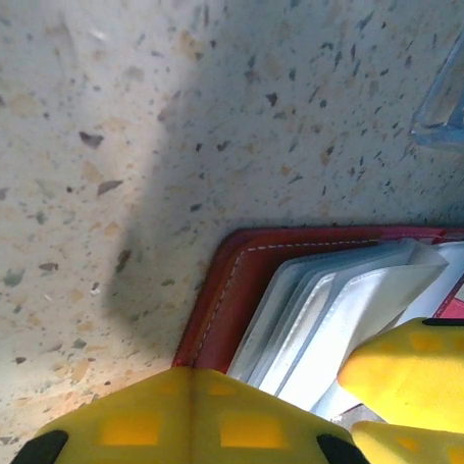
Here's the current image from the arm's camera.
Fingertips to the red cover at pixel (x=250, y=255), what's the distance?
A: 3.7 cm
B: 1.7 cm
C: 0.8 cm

A

